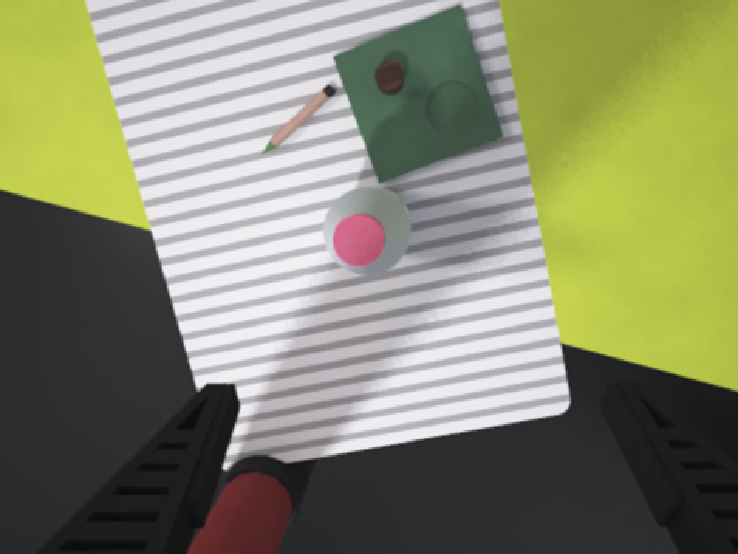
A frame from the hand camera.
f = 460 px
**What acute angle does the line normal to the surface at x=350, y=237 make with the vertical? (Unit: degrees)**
0 deg

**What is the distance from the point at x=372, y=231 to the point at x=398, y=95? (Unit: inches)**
8 inches

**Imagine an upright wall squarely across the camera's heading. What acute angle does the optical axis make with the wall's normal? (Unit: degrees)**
78 deg

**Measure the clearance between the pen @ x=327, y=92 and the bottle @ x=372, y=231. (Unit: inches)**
3 inches

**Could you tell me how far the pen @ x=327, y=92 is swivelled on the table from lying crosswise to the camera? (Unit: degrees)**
41 deg

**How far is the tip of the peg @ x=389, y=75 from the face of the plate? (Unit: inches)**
1 inch

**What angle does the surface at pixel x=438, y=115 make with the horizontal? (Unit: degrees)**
1 deg

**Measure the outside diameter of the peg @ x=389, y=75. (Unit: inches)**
1 inch

